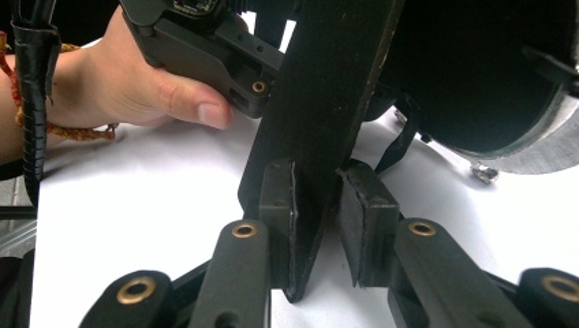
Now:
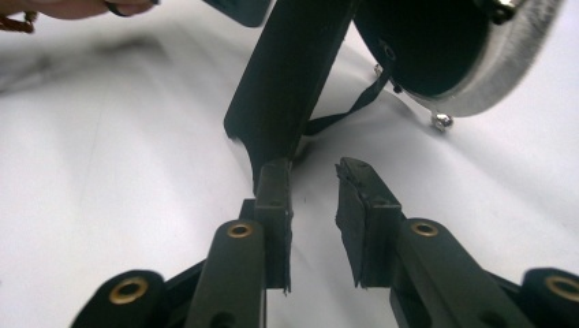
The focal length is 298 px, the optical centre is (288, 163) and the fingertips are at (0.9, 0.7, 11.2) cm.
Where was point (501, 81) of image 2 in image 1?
[574, 146]
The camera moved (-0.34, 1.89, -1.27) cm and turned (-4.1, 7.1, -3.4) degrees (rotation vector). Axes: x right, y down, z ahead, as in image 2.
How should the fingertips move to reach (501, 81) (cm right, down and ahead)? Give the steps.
Same point in image 1: (574, 146)
Lens distortion: small
Corrected for the turn = (574, 146) rotated by (4.1, -7.1, 3.4) degrees = (512, 142)
Disparity in y = 142 - 81 = 61 px
Pixels from centre = 142 - 163 = -21 px
Depth = (focal length · move down - pixels from centre · move ahead) / disparity = (298 · 1.89 - (-21) · (-1.27)) / 61 = (563.22 - 26.67) / 61 = 536.55 / 61 = 8.8 cm
Right of the camera = (x - centre x) · depth / focal length = (501 - 288) · 8.8 / 298 = 6.3 cm
Down from the camera = (y - centre y) · depth / focal length = (81 - 163) · 8.8 / 298 = -2.4 cm
Offset = (right, down, depth) - fingertips = (6.3, -2.4, 8.8) - (0.9, 0.7, 11.2) = (5.4, -3.1, -2.4) cm
Between the fingers? no
